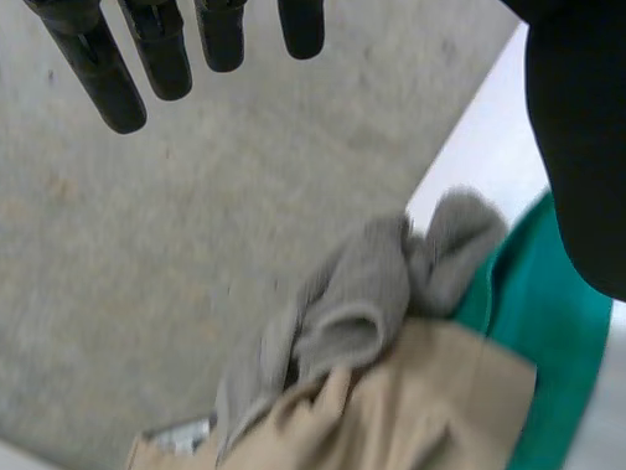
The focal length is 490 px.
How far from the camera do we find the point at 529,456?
0.804 ft

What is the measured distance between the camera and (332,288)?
1.189 feet

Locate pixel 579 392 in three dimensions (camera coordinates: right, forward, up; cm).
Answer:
(13.9, 24.9, -8.2)

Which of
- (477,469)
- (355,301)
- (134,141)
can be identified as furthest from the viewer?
(134,141)

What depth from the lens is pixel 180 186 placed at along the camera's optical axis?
0.652m

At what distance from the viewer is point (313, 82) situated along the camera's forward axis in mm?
675

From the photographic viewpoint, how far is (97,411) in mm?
650

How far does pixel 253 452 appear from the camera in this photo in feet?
0.905

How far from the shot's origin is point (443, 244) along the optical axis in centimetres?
41.0

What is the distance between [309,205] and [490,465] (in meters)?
0.476

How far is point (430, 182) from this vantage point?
2.177ft

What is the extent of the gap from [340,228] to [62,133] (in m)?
0.385

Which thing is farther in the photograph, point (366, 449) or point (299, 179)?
point (299, 179)

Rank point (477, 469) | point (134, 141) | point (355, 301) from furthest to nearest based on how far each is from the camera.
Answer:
point (134, 141) → point (355, 301) → point (477, 469)

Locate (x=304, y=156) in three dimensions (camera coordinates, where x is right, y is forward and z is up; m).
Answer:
(-0.012, 0.679, 0.108)

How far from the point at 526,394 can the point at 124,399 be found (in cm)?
55.9

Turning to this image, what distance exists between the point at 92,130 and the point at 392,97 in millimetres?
408

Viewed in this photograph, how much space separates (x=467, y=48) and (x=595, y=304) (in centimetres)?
54.3

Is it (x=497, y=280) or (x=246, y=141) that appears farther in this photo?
(x=246, y=141)

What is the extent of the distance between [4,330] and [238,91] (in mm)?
437

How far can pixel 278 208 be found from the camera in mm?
676

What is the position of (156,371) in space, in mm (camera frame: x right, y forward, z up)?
(-213, 660, -186)

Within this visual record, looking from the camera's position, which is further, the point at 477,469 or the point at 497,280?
the point at 497,280
